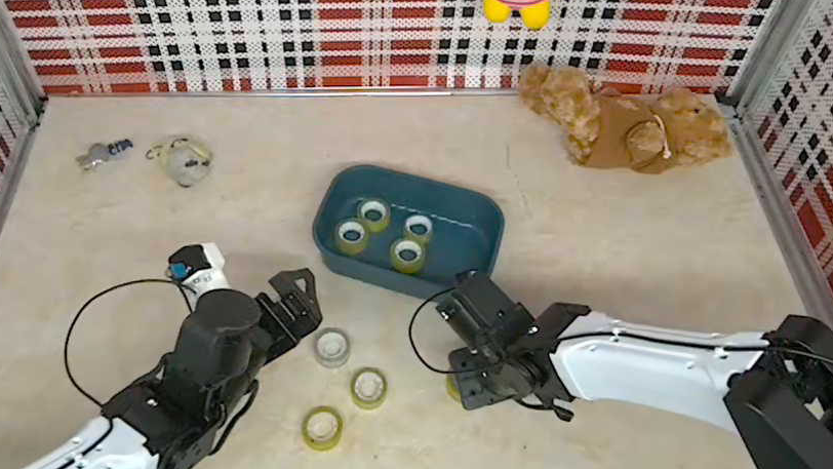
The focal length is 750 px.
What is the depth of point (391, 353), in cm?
95.8
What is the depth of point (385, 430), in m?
0.895
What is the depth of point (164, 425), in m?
0.615
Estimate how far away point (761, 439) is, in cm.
47.6
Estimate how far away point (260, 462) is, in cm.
87.3
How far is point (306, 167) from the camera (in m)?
1.143
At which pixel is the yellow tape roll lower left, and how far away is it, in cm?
(321, 430), 89.0 cm
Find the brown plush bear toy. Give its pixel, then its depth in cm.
(672, 132), 107.9 cm
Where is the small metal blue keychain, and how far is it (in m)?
(98, 155), 1.132 m
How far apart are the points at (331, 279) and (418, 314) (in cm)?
25.0
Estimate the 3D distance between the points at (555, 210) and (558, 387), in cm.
47.7
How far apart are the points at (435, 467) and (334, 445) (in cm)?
11.8
